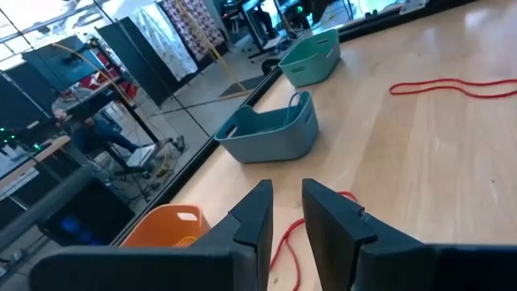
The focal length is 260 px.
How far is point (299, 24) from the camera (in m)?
4.556
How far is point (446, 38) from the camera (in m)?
0.441
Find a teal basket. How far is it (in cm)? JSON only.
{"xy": [273, 137], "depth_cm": 34.8}
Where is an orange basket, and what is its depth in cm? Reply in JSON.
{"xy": [173, 225], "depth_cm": 32.7}
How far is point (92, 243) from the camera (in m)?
2.066
